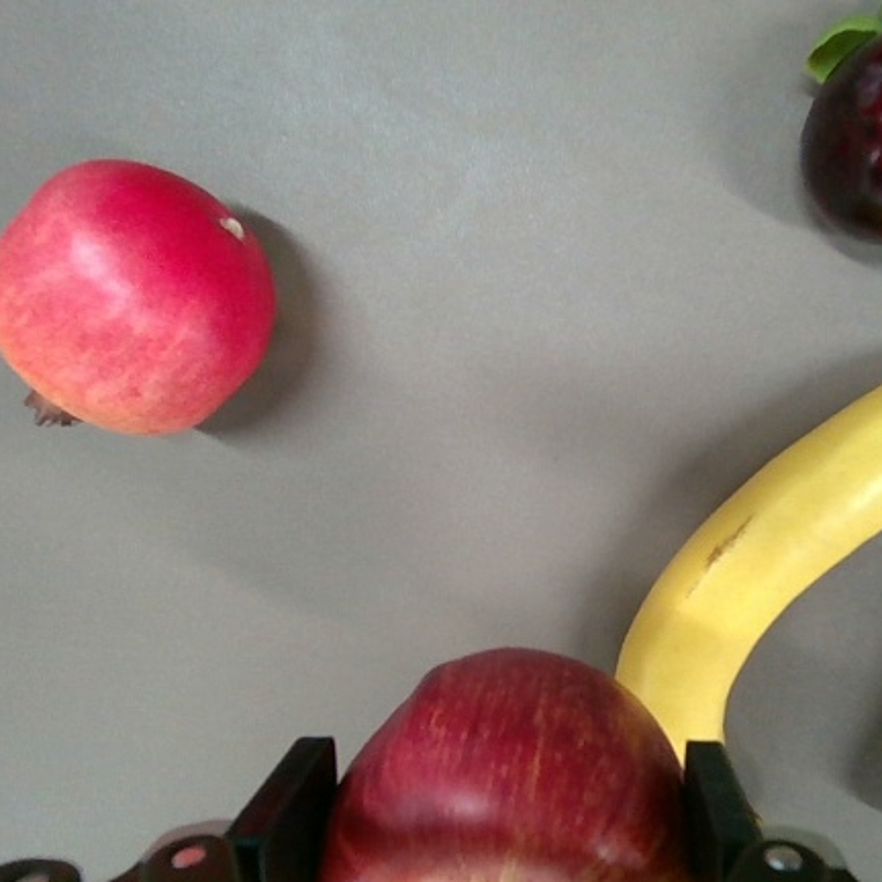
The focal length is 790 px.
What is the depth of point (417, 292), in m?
0.272
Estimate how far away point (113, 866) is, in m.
0.337
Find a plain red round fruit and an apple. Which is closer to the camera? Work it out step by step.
Plain red round fruit: at (129, 297), depth ≈ 20.9 cm
Apple: at (505, 815), depth ≈ 12.6 cm
Depths: 12.6 < 20.9
Closer to the camera: apple
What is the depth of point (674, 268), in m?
0.265
